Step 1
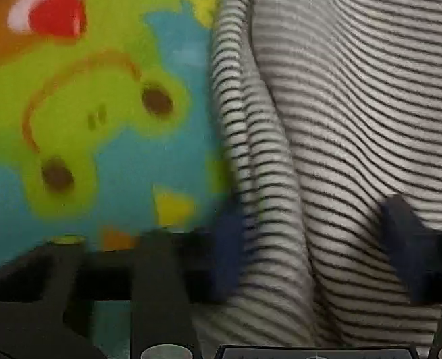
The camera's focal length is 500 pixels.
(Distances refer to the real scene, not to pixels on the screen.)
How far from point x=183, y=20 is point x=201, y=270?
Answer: 12.0cm
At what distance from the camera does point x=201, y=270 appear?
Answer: 10.2cm
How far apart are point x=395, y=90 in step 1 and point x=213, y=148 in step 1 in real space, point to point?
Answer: 6.5cm
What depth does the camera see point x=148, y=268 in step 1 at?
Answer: 9.2cm
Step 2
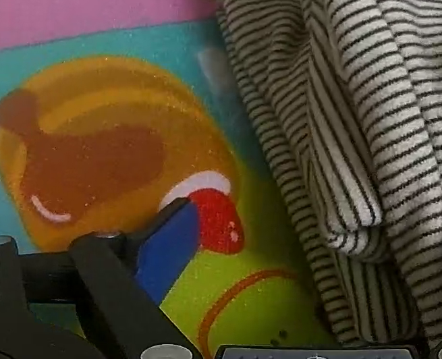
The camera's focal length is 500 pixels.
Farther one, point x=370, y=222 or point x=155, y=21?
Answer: point x=155, y=21
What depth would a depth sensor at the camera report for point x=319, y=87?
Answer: 14.2cm
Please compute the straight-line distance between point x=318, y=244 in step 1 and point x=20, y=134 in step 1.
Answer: 10.6cm
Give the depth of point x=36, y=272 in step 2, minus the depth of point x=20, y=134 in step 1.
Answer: -7.2cm
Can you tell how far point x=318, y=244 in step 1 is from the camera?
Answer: 14.1cm
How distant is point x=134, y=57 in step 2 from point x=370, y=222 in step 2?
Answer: 10.6cm
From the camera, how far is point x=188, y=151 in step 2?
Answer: 17.5cm
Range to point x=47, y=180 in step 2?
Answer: 14.6cm
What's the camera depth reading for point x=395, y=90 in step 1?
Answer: 15.6cm
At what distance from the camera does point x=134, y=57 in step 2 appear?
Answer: 18.4cm
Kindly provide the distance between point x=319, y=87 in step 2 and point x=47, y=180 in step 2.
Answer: 8.5cm
